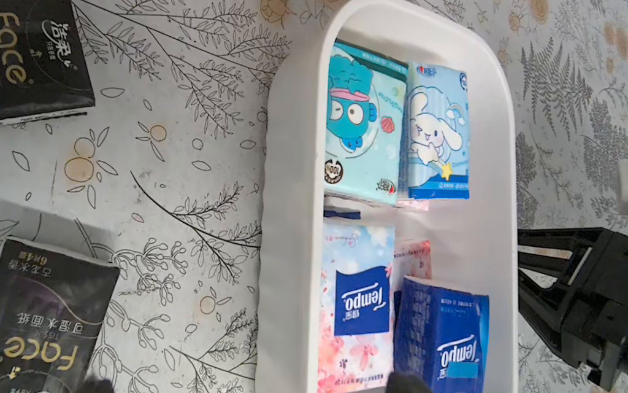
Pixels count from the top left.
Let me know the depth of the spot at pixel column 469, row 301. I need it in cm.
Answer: approximately 26.0 centimeters
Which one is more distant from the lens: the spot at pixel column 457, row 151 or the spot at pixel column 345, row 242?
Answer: the spot at pixel column 457, row 151
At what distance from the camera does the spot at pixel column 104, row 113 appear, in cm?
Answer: approximately 18.6 centimeters
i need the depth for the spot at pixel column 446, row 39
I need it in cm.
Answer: approximately 25.8 centimeters
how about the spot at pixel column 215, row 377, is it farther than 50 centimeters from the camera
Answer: no
